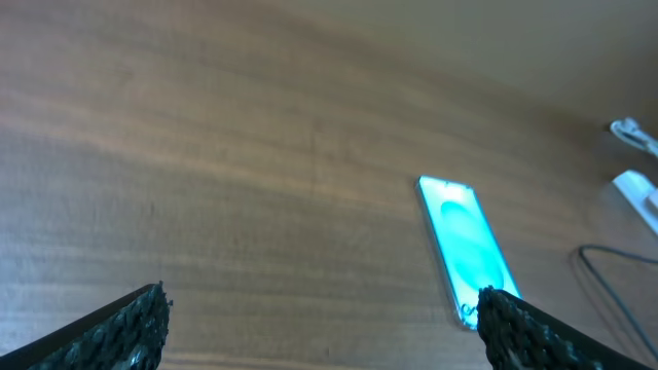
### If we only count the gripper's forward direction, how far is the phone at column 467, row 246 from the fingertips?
around 169 mm

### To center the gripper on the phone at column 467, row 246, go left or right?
right

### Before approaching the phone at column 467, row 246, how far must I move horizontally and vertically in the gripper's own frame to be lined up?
121 mm to the right, 104 mm down

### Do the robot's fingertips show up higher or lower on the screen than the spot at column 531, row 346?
higher

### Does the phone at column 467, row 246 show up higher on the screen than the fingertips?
yes

